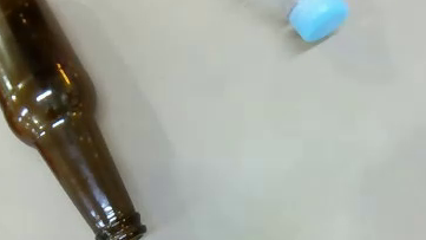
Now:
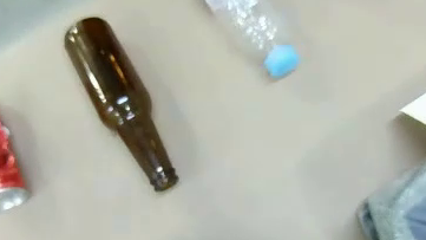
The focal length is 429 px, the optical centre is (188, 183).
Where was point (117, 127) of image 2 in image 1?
[36, 141]
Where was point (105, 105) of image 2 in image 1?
[16, 106]
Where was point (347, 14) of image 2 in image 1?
out of view
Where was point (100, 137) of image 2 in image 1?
[24, 154]
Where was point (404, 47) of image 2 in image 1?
out of view
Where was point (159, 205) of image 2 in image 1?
out of view
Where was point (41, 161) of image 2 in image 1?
out of view
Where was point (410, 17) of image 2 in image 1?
out of view
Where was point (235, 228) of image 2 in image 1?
out of view
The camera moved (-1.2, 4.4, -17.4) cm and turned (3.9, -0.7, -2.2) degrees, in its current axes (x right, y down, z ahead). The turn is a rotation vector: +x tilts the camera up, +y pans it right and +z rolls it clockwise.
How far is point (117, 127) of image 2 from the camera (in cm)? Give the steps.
In image 1: (36, 141)
Lens distortion: too large to triangulate
Depth ≈ 39.8 cm
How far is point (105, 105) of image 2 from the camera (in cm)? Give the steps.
In image 1: (16, 106)
Lens distortion: too large to triangulate
Depth ≈ 39.7 cm
